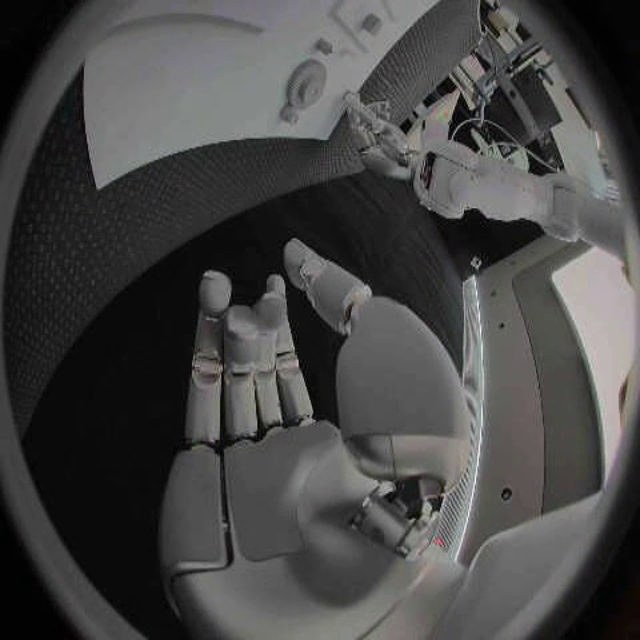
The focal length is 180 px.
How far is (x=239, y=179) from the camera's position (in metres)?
0.24

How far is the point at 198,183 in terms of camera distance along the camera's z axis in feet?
0.58

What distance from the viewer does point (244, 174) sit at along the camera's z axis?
0.773 feet

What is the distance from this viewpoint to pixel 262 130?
7.25 inches

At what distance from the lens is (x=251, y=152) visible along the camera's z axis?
209 millimetres

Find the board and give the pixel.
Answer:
(174,94)

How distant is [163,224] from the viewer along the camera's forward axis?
0.17 m

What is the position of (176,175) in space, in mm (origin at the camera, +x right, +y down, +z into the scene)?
(-154, -129, 140)

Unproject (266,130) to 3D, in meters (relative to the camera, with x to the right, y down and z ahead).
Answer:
(-0.067, -0.208, 0.189)

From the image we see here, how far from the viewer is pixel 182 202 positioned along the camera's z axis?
17.4cm

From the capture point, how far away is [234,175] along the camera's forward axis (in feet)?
0.72

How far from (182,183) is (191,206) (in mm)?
43

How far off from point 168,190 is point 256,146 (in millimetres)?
132

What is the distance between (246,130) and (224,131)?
32mm
